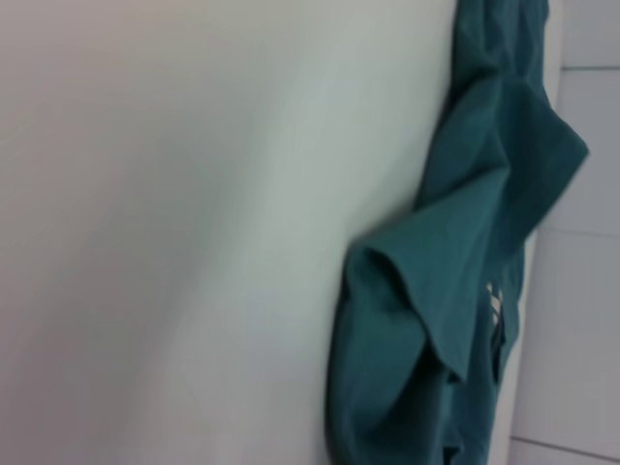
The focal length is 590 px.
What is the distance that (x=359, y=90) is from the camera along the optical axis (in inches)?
7.39

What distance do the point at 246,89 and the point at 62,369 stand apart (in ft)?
0.23

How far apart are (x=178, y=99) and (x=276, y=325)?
0.213ft

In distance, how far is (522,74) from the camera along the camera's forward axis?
0.52 meters

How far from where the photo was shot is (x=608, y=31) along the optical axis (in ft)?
3.77

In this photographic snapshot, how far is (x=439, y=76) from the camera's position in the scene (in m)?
0.28

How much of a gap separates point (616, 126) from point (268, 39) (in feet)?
3.93

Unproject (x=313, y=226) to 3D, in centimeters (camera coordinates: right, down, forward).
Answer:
(0.3, -0.3, 16.5)

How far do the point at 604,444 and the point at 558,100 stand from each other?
2.248 ft

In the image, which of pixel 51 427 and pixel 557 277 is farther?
pixel 557 277

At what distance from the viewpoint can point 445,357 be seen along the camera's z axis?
23.8cm

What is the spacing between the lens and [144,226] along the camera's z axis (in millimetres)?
106

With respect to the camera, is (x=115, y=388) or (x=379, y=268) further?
(x=379, y=268)

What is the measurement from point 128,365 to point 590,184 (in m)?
1.16

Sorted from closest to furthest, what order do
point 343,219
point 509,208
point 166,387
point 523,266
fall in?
point 166,387, point 343,219, point 509,208, point 523,266

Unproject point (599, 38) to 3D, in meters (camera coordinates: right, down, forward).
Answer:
(0.578, -0.390, 1.167)

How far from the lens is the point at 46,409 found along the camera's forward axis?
0.308 feet

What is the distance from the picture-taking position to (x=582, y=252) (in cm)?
104.6

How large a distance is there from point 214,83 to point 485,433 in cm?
32.3

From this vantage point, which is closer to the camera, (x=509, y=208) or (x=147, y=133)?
(x=147, y=133)

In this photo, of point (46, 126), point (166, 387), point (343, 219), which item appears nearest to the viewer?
point (46, 126)

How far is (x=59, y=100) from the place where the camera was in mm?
91

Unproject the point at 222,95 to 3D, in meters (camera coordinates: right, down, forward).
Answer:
(-0.017, -0.029, 0.122)
